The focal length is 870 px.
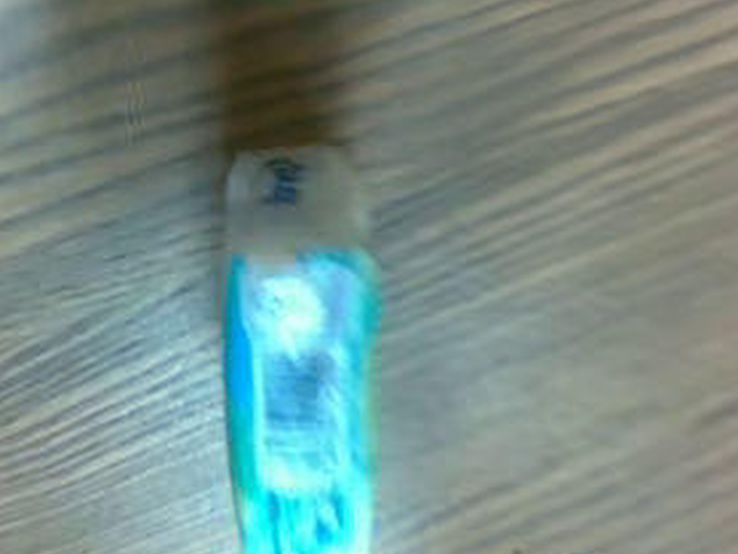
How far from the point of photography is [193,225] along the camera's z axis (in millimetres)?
187

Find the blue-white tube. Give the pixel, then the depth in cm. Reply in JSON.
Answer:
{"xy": [302, 371], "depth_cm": 14.8}

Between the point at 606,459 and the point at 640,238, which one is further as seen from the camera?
the point at 606,459

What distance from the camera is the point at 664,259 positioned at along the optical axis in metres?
0.216

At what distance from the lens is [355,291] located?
0.470ft

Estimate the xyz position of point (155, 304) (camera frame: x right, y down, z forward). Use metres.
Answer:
(-0.049, 0.006, 0.195)

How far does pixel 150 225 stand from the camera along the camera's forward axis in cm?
18.5

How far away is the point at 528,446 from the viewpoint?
0.236 m

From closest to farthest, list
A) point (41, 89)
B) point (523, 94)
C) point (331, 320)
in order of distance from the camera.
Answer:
point (331, 320) < point (41, 89) < point (523, 94)

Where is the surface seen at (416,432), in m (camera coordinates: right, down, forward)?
(0.012, 0.040, 0.226)

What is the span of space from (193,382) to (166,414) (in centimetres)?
1.1

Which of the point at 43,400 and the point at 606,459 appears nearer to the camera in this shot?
the point at 43,400

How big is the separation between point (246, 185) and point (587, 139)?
8.0 cm

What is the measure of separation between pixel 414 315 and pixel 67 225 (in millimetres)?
83

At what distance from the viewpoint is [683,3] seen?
0.186 metres

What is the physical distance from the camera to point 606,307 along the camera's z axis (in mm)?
219

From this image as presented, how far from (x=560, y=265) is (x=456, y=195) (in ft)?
0.109

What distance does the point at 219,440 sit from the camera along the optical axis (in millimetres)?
216
